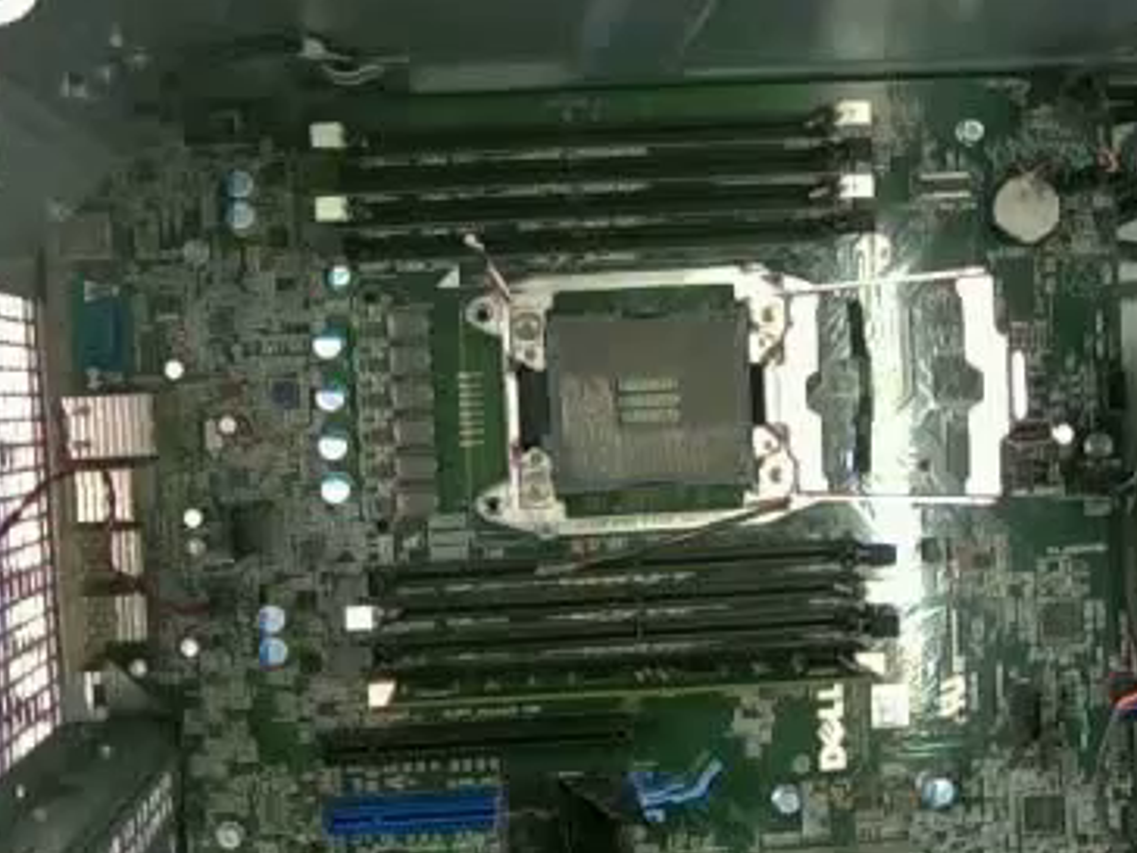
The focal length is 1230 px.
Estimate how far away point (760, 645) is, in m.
0.360
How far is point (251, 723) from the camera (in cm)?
36.0
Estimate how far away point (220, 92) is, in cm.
33.2
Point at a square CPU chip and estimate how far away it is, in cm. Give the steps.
Pixel: (651, 392)
Edges: (552, 405), (752, 394)
Size in the image = sqrt((752 - 552)^2 + (405 - 394)^2) = 200 px
Real size ≈ 5.8 cm
Depth = focal length * real size / size in the image = 1230 * 5.8 / 200 = 35.7 cm
